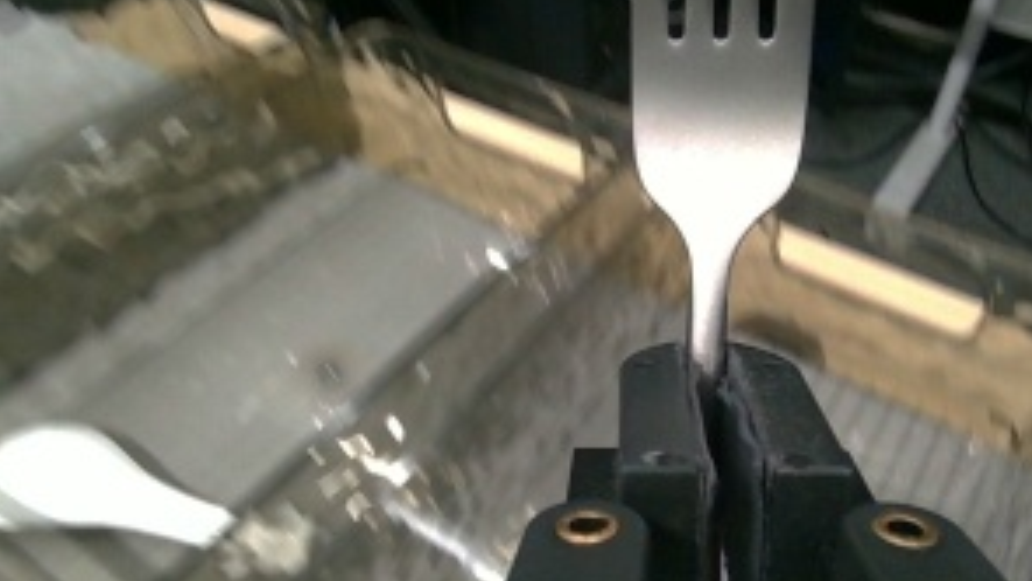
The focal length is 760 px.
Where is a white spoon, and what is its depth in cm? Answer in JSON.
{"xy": [57, 481], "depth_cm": 27.4}
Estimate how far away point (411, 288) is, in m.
0.353
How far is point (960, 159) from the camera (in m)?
1.509
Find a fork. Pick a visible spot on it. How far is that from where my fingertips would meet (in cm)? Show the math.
Where the fingertips would meet: at (685, 394), depth ~ 11.2 cm
Fork: at (715, 85), depth ~ 9.8 cm
Forward = object depth - fingertip depth = 9.8 - 11.2 = -1.4 cm
Right of the fingertips ~ 0.3 cm
Down from the fingertips ~ -4.1 cm
Total distance = sqrt(forward**2 + right**2 + down**2) = sqrt((-1.4)**2 + 0.3**2 + (-4.1)**2) = 4.3 cm
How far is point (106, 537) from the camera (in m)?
0.272
